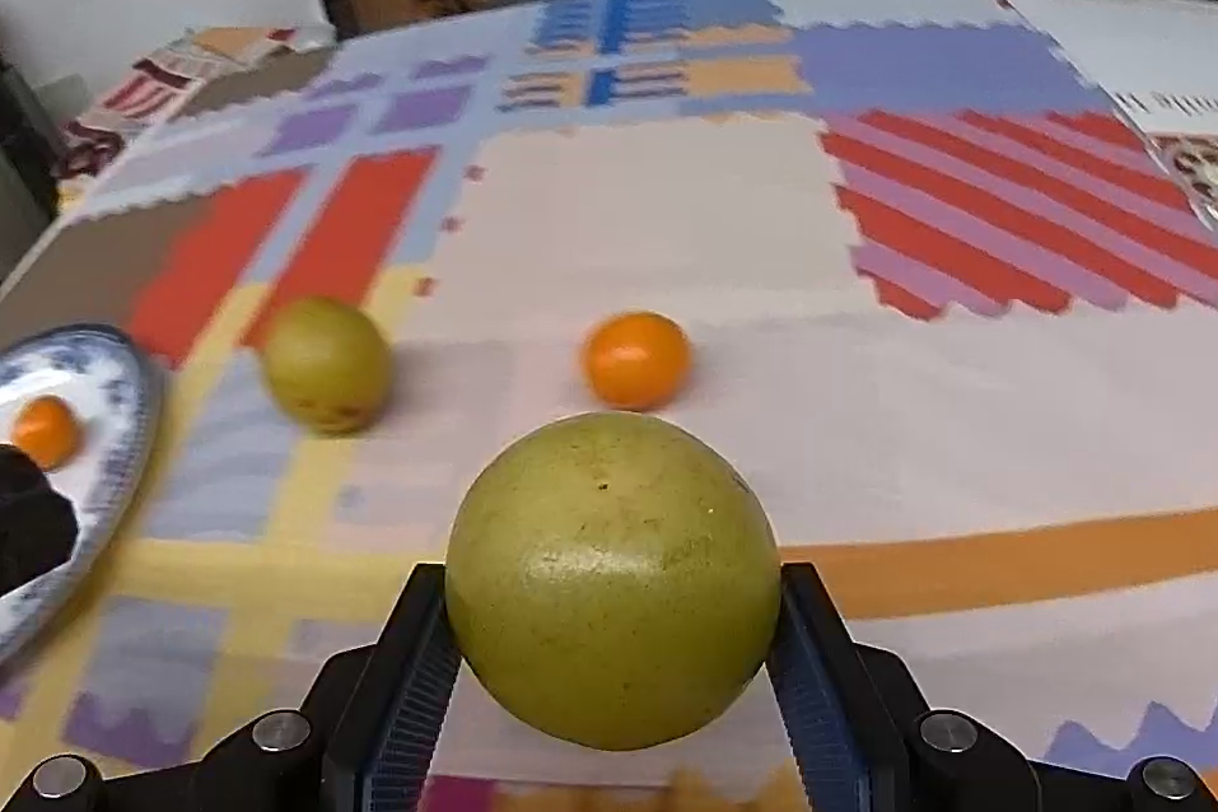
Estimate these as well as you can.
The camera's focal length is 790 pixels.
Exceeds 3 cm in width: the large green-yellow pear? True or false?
True.
